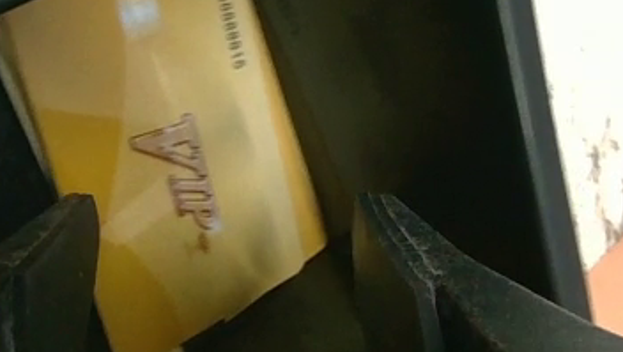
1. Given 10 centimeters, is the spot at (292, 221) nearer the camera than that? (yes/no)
no
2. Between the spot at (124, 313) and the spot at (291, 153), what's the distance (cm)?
5 centimeters
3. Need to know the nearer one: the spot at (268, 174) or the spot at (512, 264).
the spot at (512, 264)
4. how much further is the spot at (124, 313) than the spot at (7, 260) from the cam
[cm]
6 centimeters
